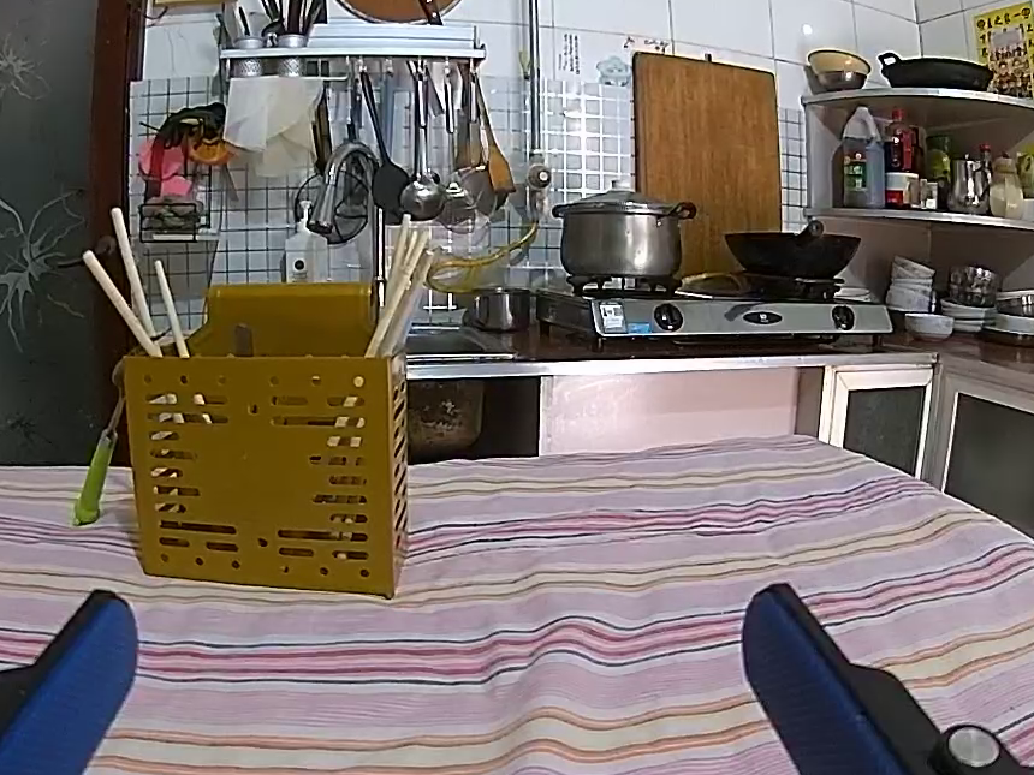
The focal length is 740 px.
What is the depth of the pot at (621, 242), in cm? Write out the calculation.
Physical size ≈ 24.1 cm
Edge pixels: (560, 238), (682, 238)
Apparent size = 682 - 560 = 122 px
Depth = focal length · physical size / apparent size = 740 · 24.1 / 122 = 146.2 cm
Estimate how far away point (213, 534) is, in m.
0.40
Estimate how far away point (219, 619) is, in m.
0.35
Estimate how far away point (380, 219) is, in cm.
157.8
